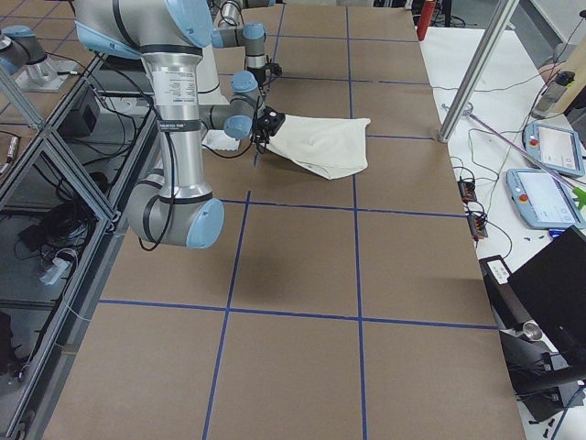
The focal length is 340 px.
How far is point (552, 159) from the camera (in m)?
1.517
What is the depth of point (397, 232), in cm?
118.4
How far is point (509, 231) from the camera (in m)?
1.300
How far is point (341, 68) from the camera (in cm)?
176.6
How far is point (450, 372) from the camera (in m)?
0.921
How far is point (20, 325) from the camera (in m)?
1.716
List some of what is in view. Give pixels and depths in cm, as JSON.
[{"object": "red fire extinguisher", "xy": [423, 27], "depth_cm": 206.5}]
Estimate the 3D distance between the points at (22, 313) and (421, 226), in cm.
199.2
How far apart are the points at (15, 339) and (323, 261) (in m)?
1.643
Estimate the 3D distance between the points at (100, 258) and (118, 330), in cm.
126.2
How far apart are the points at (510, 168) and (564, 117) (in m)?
0.551
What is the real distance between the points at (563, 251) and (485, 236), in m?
0.481
